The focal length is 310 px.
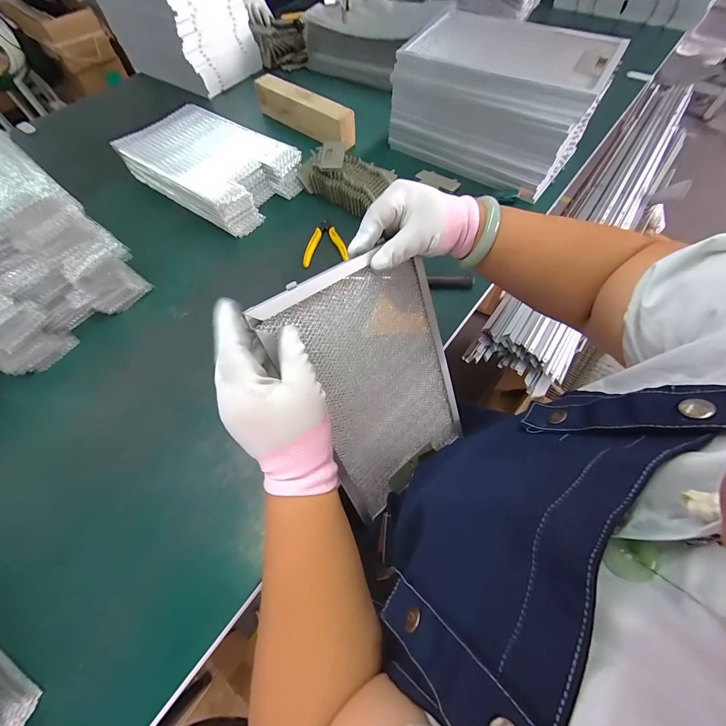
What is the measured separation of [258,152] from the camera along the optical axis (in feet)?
1.973

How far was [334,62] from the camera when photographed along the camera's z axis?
33.01 inches

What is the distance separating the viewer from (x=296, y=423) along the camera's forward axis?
8.87 inches

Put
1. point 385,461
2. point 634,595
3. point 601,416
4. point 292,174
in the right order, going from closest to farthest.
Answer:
point 634,595 → point 601,416 → point 385,461 → point 292,174

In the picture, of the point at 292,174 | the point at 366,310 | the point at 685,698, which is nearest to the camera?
the point at 685,698

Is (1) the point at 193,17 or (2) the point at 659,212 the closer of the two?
(1) the point at 193,17

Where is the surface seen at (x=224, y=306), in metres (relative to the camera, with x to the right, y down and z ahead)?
(-0.102, -0.042, 0.232)

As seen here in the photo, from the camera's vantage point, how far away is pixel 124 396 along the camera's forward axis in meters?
0.483

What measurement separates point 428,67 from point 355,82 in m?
0.435

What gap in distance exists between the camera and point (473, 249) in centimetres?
33.1

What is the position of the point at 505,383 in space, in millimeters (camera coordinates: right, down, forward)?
(334, 47, 738)

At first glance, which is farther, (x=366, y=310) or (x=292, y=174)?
(x=292, y=174)

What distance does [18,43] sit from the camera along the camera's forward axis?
1.410 metres

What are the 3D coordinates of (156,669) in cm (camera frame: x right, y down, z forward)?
(-20.7, 30.7, 31.4)

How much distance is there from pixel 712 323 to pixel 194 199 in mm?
702

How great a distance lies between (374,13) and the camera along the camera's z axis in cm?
81.1

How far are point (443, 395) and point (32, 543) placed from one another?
21.19 inches

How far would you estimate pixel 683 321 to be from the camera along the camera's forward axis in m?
0.223

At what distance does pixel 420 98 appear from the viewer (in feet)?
1.904

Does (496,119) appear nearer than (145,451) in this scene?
No

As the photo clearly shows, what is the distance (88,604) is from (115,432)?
0.210 m

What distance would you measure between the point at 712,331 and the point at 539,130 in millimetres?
482

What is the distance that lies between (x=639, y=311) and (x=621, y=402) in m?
0.090
